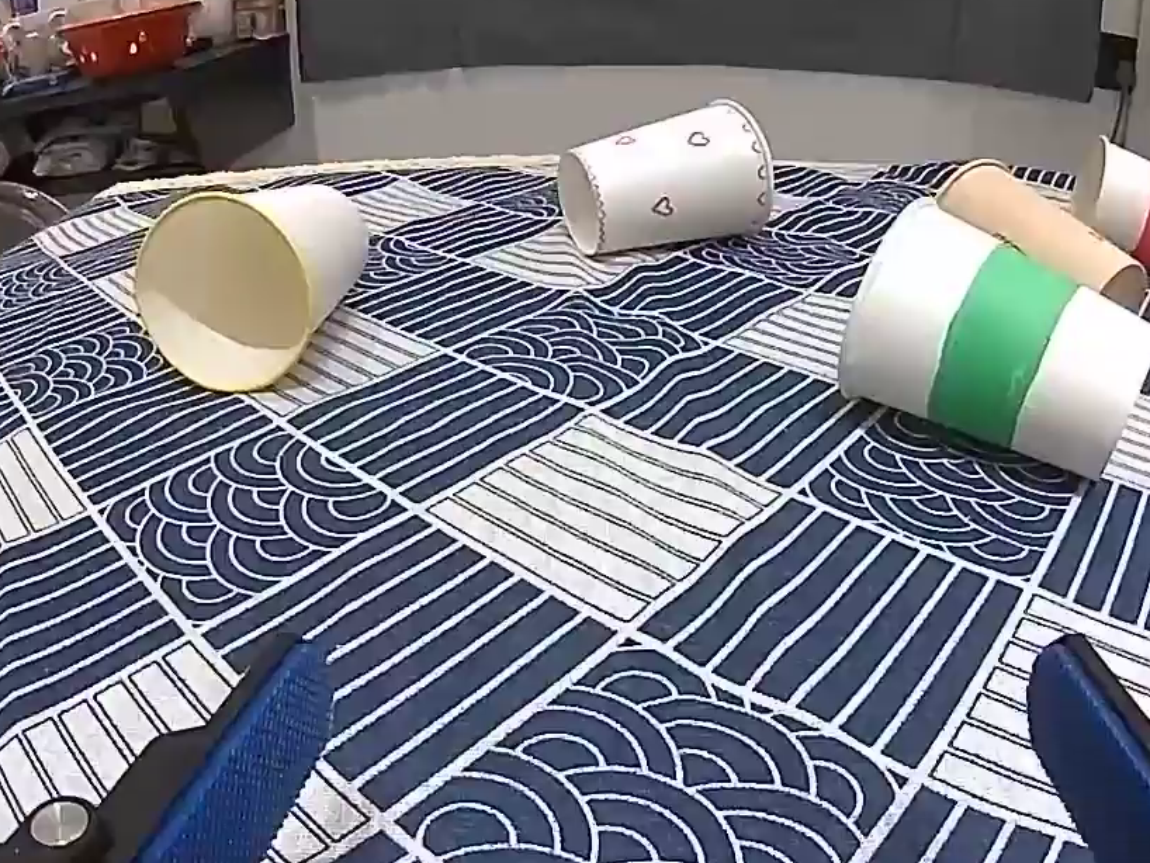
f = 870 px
Going by the photo, to move the brown cup at (x=1045, y=231) to where the heart-print cup at (x=668, y=177) is, would you go right or left?

left

If we moved the green-banded cup at (x=1003, y=339) instead of the camera, which way sideways would it need to go to be horizontally centred in the photo?

left

Is the heart-print cup at (x=668, y=177) under 10 cm wide?

yes

The green-banded cup at (x=1003, y=339) stays put; if you carried the plain white cup at (x=250, y=301) there, would you move it right or left across the image?

right

Answer farther or closer: relative to the camera, which way must the green-banded cup at (x=1003, y=339) move to reach the heart-print cup at (x=668, y=177)?

farther

